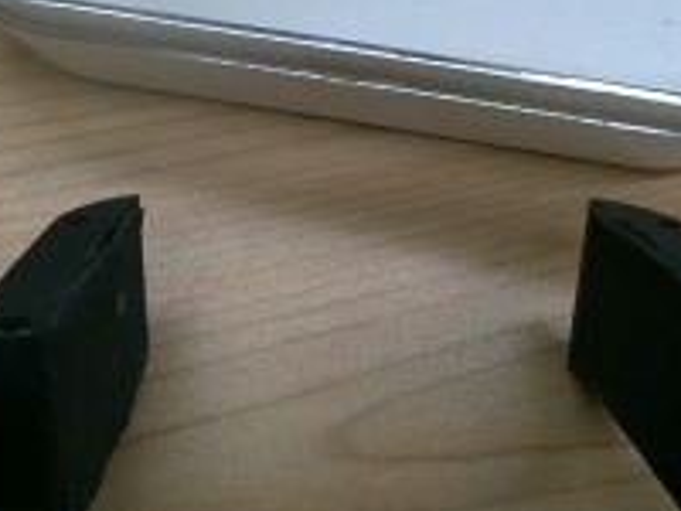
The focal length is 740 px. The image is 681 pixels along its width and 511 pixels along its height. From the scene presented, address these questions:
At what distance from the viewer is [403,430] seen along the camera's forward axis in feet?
0.364

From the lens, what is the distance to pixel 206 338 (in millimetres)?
115

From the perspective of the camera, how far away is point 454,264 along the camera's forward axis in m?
0.123

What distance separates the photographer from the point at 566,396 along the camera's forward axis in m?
0.115

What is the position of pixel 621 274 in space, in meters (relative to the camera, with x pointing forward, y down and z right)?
(0.086, 0.002, 0.031)

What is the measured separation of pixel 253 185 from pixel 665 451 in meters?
0.075

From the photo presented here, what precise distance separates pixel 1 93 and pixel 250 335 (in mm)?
66

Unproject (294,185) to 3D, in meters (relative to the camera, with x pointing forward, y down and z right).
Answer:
(0.127, -0.012, -0.008)

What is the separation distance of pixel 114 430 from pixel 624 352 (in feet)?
0.191

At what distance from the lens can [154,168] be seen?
12.7 cm

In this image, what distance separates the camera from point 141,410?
11.0cm

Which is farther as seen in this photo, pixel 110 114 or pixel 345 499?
pixel 110 114

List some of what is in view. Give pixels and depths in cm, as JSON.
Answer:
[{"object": "tray", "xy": [420, 90], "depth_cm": 10.7}]

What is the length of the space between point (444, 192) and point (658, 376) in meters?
0.056

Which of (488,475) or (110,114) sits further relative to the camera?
(110,114)

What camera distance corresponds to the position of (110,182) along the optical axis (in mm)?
125

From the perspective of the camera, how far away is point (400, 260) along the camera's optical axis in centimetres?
12.3
